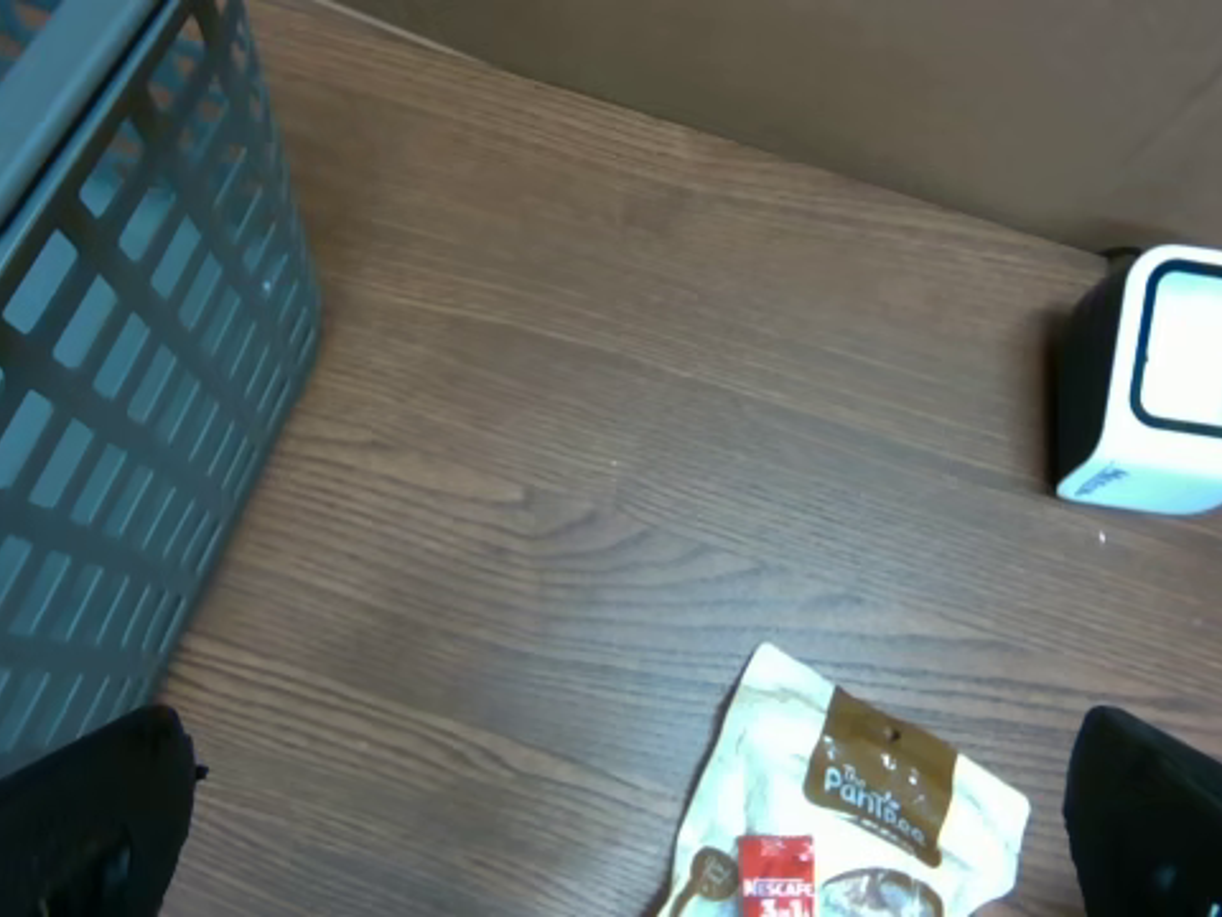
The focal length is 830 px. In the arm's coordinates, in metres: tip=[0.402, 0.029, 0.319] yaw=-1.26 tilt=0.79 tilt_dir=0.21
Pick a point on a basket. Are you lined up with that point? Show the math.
Basket: pixel (59, 281)
Going straight down, the gripper lands at: (548, 745)
Gap right in the image ≈ -0.134 m
Gap up in the image ≈ 0.111 m
Image right, in the arm's axes = (cos(yaw), sin(yaw)) = (cos(-1.26), sin(-1.26)) = (0.306, -0.952)
Image up, in the arm's axes = (-sin(yaw), cos(yaw)) = (0.952, 0.306)
Move = gap right · image right + gap up · image up = -0.134 · (0.306, -0.952) + 0.111 · (0.952, 0.306) = (0.065, 0.162) m
Goal = tip + move = (0.402, 0.029) + (0.065, 0.162) = (0.467, 0.191) m
Distance to move = √(0.065² + 0.162²) = 0.175 m
Lined up (within 0.02 m)? 0.175 ≥ 0.02, so no
